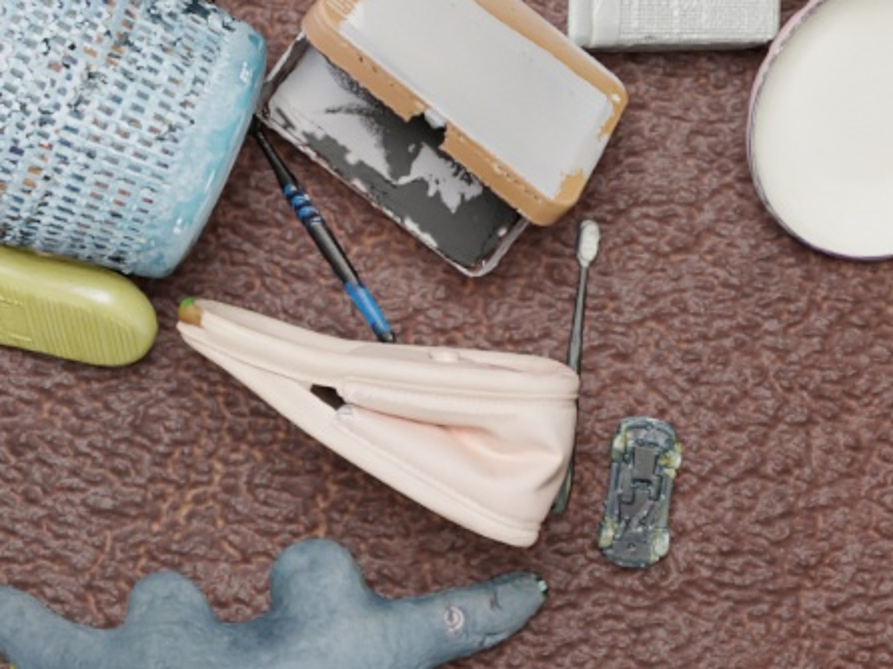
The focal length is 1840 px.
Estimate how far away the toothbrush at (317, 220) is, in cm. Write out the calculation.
Edge pixels: (251, 126), (391, 342)
Actual size across the line of sight ≈ 15.7 cm
Size in pixels = √((391 - 251)² + (342 - 126)²) = 257 px
Distance from the camera = focal length · actual size / size in pixels = 1840 · 15.7 / 257 = 112.4 cm
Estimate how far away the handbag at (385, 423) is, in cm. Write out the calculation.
Edge pixels: (175, 329), (578, 397)
Actual size across the line of sight ≈ 23.0 cm
Size in pixels = √((578 - 175)² + (397 - 329)²) = 409 px
Distance from the camera = focal length · actual size / size in pixels = 1840 · 23.0 / 409 = 103.5 cm
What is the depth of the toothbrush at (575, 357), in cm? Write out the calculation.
Edge pixels: (591, 219), (556, 514)
Actual size across the line of sight ≈ 18.1 cm
Size in pixels = √((591 - 556)² + (514 - 219)²) = 297 px
Distance from the camera = focal length · actual size / size in pixels = 1840 · 18.1 / 297 = 112.1 cm
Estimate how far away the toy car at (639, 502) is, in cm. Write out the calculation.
Edge pixels: (650, 417), (628, 568)
Actual size across the line of sight ≈ 9.2 cm
Size in pixels = √((650 - 628)² + (568 - 417)²) = 153 px
Distance from the camera = focal length · actual size / size in pixels = 1840 · 9.2 / 153 = 110.6 cm
